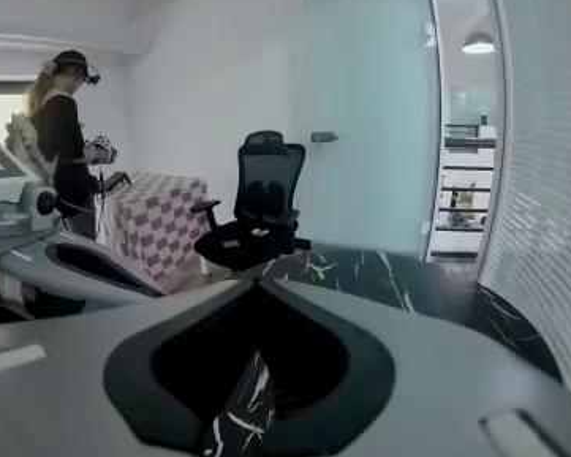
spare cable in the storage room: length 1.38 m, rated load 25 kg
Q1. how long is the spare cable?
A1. 1.38 m

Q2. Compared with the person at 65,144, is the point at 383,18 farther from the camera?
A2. yes

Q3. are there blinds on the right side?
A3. yes, there are

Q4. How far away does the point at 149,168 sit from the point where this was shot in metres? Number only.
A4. 2.50

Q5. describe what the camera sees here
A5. A white-walled room with someone in dark clothes at a checkered-cloth table, a black office chair, a frosted glass panel, and grey gripper parts up close over a dark marbled surface.

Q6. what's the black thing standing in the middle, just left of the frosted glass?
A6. an office chair

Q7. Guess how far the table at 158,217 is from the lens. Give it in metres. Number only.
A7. 1.34

